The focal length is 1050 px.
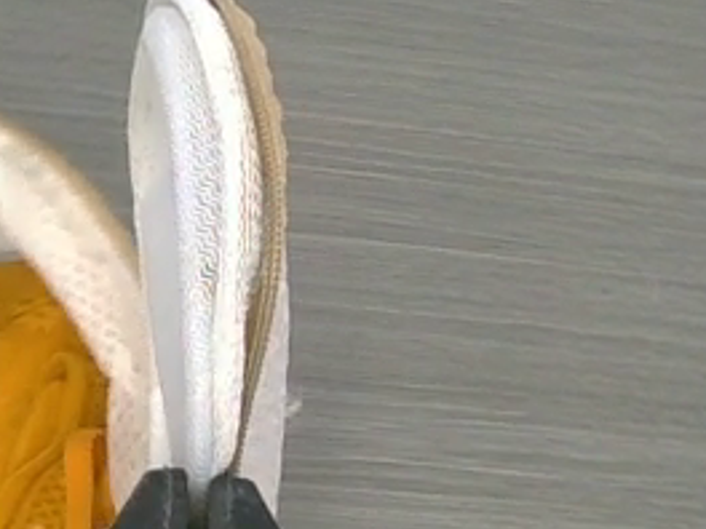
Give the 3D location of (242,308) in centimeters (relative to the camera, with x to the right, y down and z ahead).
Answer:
(-1.6, 0.7, 15.2)

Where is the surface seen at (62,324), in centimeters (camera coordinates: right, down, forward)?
(-9.7, 2.0, 34.1)

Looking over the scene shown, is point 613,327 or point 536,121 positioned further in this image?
point 536,121

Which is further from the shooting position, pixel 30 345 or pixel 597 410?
pixel 597 410

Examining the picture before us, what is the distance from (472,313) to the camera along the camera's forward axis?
0.446 m

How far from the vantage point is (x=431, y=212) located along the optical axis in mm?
462

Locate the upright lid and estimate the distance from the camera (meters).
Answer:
(212, 239), 0.155 meters

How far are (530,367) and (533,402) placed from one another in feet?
0.049

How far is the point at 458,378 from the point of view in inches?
17.03

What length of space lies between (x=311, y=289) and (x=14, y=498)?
6.43 inches

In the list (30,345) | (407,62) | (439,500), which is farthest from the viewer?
(407,62)

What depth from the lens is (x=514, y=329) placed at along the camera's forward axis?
17.59 inches

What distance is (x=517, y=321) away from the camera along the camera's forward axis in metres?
0.449

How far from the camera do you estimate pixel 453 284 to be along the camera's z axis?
1.476ft

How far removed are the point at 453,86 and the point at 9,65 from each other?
0.648 feet

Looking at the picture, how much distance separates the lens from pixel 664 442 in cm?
44.0

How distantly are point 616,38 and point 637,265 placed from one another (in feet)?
0.386

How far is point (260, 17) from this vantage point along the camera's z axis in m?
0.487
